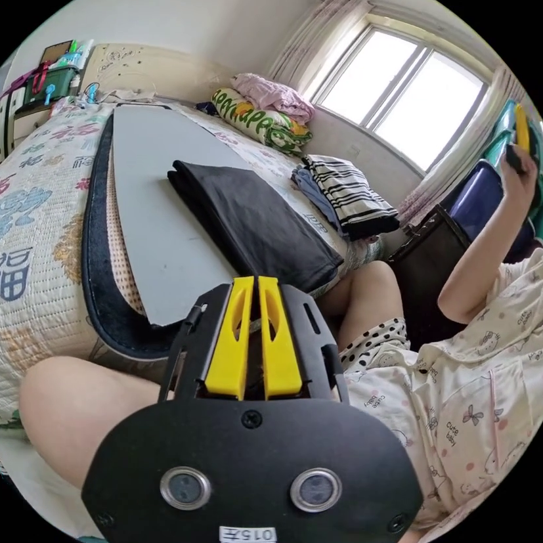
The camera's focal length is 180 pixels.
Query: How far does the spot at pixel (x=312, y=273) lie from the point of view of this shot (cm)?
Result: 43.3
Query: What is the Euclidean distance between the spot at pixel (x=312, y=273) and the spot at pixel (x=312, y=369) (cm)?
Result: 37.7
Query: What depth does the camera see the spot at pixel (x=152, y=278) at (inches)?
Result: 9.4
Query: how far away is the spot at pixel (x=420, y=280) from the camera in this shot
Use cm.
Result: 80.9
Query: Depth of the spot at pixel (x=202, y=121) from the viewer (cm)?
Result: 124.9
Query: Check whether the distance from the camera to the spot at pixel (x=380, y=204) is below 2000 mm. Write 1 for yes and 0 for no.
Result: 1
